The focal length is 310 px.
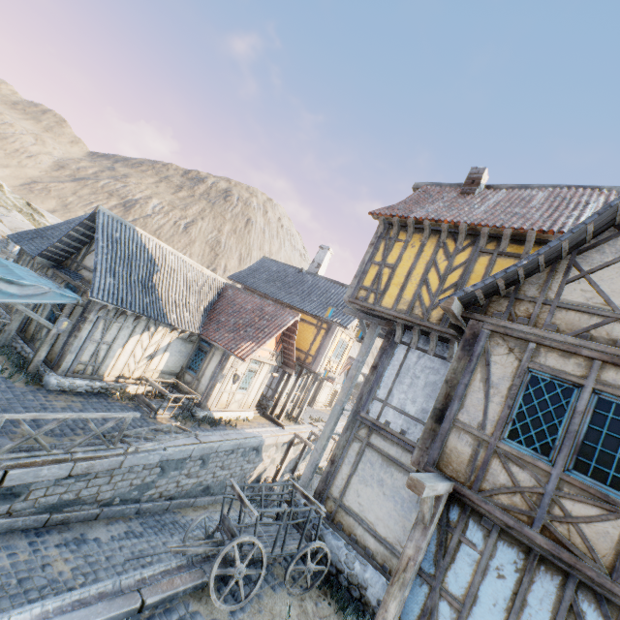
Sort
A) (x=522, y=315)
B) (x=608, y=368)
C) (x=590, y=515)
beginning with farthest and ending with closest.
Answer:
(x=522, y=315) > (x=608, y=368) > (x=590, y=515)

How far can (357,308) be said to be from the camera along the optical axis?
33.6ft

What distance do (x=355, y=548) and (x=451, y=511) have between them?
3.85 m

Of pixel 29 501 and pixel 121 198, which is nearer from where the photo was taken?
pixel 29 501

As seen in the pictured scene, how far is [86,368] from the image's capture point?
11523mm

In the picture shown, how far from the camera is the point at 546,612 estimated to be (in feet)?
14.2

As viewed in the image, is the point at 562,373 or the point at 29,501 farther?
the point at 29,501

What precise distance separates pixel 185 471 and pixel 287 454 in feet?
26.5

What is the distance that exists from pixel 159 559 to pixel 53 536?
2.79 m

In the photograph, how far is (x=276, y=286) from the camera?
21.8m

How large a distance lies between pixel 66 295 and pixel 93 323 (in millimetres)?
1247

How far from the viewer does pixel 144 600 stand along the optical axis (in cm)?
515

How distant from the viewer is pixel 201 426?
43.8ft

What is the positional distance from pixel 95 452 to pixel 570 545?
1008 centimetres

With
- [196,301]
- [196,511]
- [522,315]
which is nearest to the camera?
[522,315]

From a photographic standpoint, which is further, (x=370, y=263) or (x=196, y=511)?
(x=196, y=511)

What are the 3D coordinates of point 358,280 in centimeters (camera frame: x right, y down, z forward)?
(158, -95, 1002)

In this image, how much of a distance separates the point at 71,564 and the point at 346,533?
650cm

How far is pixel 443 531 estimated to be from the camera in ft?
17.5

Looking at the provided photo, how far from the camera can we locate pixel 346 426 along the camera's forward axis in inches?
369

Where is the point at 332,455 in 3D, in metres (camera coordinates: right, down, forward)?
(0.68, 4.37, 9.29)

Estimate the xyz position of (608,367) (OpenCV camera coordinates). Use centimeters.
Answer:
(456, 88, 473)

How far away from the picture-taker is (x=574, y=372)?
195 inches
